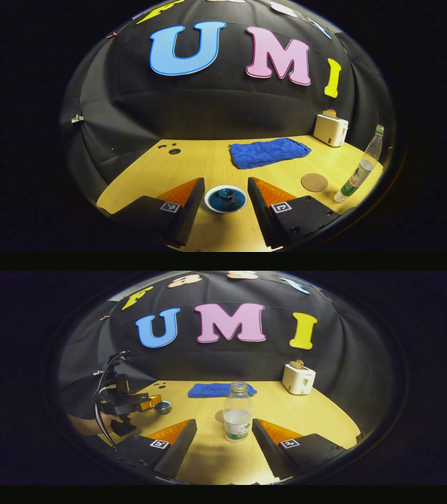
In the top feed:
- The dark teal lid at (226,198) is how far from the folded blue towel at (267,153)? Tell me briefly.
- Straight-line distance, the folded blue towel at (267,153) to the dark teal lid at (226,198): 29.8 cm.
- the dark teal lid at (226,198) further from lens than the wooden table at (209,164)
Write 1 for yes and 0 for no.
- 0
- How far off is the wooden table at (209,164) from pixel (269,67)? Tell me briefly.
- The wooden table at (209,164) lies at a distance from pixel (269,67) of about 48.9 cm.
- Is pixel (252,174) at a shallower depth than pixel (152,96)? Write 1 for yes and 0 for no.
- 1
